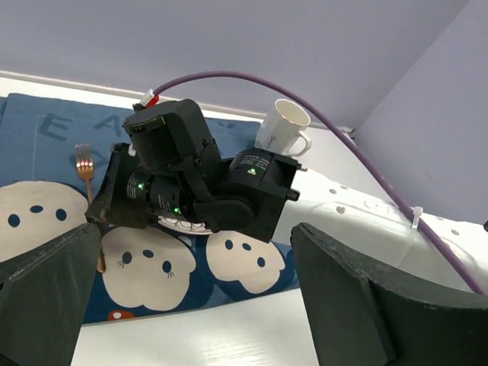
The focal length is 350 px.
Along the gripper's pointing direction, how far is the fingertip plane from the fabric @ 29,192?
0.218 metres.
